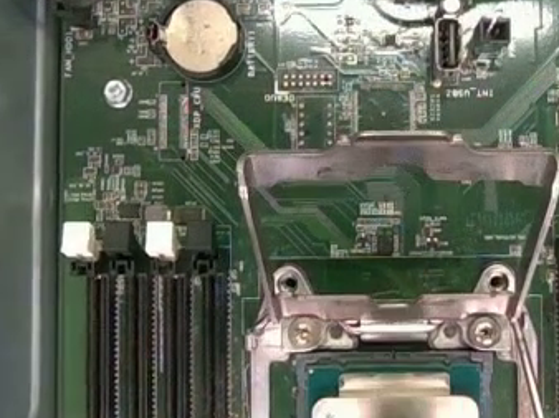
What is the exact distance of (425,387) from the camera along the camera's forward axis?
164 mm

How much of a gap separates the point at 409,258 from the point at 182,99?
0.246 ft

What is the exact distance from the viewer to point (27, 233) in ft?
0.58

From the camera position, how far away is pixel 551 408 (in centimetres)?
16.4

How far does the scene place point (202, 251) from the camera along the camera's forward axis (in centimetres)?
17.3

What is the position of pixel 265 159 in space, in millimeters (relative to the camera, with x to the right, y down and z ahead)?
(-2, -9, 125)

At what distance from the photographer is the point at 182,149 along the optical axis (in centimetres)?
18.3

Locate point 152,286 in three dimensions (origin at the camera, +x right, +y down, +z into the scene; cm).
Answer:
(-3.3, 2.0, 17.8)

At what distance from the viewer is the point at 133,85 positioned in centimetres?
18.5

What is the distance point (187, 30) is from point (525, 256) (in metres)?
0.11

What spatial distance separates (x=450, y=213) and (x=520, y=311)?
0.03 metres

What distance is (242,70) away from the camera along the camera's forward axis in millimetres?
182

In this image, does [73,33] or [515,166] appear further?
[73,33]

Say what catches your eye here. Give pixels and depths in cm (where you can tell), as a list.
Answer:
- motherboard (338, 53): 17.8 cm
- cpu cover (401, 147)

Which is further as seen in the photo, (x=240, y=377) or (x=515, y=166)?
(x=240, y=377)

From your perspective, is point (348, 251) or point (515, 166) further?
point (348, 251)

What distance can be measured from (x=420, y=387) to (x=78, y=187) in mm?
106

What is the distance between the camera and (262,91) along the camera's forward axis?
180 millimetres
